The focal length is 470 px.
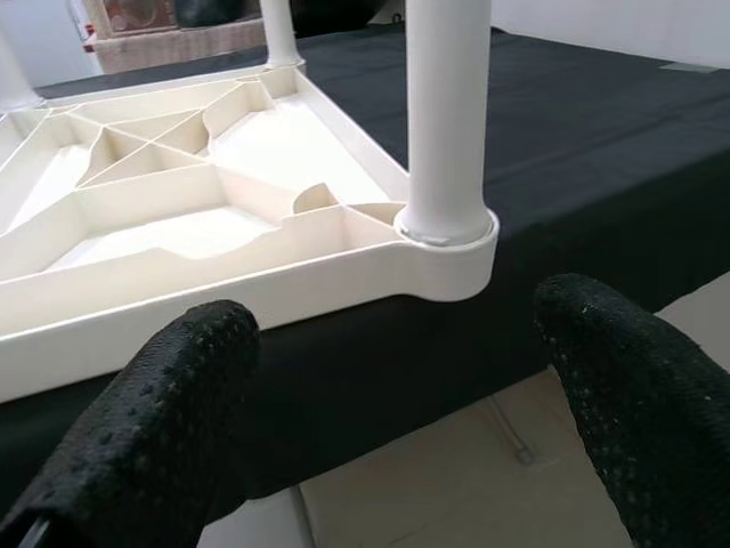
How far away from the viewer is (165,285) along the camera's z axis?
213mm

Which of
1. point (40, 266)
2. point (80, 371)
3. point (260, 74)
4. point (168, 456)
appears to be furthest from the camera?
point (260, 74)

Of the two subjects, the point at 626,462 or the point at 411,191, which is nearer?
the point at 626,462

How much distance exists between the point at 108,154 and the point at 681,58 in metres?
0.70

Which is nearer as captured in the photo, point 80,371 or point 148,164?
point 80,371

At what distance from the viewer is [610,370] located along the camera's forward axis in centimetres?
7.6

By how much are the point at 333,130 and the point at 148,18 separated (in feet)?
3.54

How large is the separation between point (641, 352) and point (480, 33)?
15.7 centimetres

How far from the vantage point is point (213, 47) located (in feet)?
4.14

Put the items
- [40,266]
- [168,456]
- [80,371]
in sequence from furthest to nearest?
[40,266] > [80,371] > [168,456]

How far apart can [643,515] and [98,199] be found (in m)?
0.33

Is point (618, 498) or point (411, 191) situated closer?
point (618, 498)

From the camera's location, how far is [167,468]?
2.45 inches

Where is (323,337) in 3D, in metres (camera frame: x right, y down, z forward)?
(-0.023, 0.033, 0.231)

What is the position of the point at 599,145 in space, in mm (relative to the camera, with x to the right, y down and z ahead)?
(194, -106, 391)

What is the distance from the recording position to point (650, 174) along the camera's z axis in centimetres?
33.7

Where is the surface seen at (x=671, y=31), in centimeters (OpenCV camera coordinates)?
(40.2, -31.9, 61.8)

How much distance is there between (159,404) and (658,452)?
7.0 cm

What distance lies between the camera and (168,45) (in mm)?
1223

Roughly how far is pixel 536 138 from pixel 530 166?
0.212 ft

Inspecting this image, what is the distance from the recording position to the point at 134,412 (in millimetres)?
62

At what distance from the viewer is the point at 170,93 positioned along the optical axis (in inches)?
20.37

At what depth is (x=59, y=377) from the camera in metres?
0.20
